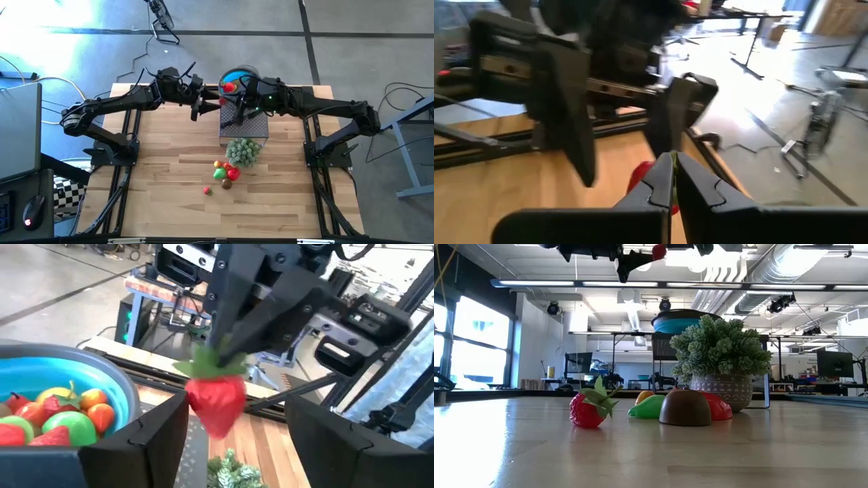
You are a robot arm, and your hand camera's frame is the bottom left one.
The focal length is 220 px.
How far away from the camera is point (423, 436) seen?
1.781 meters

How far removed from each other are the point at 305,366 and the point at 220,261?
3880mm

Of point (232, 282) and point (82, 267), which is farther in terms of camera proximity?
point (82, 267)

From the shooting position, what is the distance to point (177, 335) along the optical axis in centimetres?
271.8

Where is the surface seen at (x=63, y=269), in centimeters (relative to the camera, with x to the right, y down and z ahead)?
(-249.5, -158.6, 349.8)

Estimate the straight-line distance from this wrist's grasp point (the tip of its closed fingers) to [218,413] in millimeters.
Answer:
11

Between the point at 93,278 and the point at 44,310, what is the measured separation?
1.534m

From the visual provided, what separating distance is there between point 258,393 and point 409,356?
2039 millimetres

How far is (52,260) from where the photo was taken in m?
3.634

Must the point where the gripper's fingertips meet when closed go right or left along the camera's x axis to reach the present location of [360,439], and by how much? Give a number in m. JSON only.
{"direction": "right", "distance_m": 0.031}

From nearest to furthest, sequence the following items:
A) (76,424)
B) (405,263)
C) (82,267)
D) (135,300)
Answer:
1. (76,424)
2. (135,300)
3. (82,267)
4. (405,263)

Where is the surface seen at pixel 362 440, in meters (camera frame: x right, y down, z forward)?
(0.041, 0.021, 0.062)

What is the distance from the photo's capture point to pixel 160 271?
0.620ft

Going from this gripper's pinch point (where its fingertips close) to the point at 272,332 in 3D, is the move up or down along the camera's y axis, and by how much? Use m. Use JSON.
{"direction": "up", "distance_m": 0.042}

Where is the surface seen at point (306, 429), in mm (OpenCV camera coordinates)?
(35, 24, 85)

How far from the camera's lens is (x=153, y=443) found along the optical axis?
2.43 inches

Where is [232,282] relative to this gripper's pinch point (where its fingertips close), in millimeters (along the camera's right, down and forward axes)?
(-2, -69, 20)

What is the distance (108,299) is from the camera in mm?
3173

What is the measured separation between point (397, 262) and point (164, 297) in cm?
514.1

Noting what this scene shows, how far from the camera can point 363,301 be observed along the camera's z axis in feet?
0.455

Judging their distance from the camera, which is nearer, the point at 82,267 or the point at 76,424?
the point at 76,424

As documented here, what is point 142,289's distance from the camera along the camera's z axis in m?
1.479

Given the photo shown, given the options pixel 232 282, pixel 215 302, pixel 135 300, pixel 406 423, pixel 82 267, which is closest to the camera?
pixel 232 282

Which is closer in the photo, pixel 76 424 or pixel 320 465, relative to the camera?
pixel 320 465

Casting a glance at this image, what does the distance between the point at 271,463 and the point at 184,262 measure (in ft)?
1.681

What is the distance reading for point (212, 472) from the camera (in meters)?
0.318

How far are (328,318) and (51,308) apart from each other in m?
3.046
